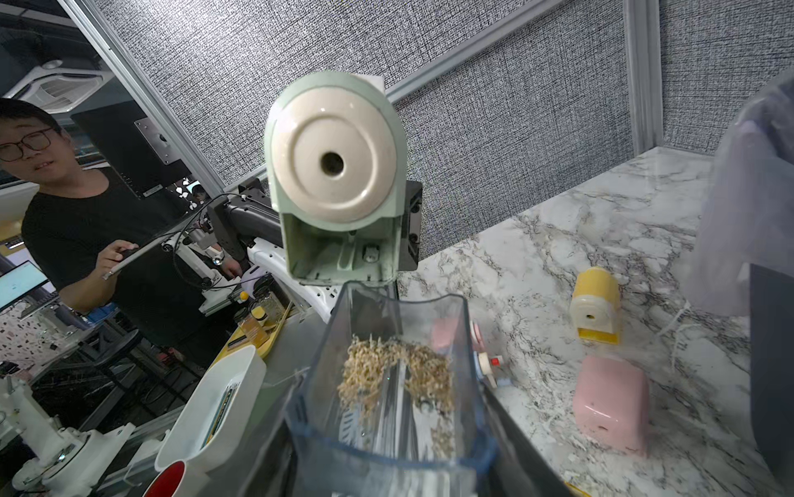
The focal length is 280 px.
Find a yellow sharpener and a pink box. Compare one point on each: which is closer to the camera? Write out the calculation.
Yellow sharpener: pixel (594, 309), depth ~ 35.6 cm
Pink box: pixel (610, 397), depth ~ 27.7 cm
Compare the depths: 27.7 < 35.6
Closer: pink box
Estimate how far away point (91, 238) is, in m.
0.881
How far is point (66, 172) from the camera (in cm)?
83.0
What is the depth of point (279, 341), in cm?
80.6
